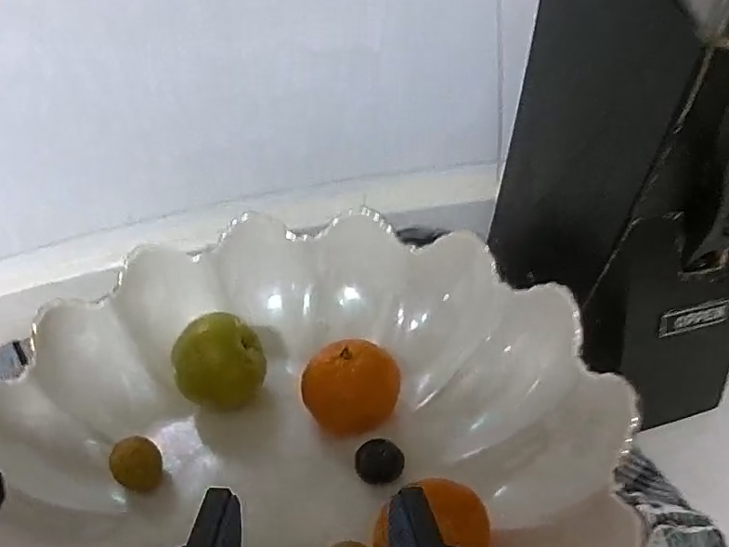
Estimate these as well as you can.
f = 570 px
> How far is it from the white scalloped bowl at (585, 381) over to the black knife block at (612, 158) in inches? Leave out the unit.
3.5
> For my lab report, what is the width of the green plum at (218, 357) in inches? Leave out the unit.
1.9
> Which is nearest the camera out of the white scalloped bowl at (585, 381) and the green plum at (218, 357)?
white scalloped bowl
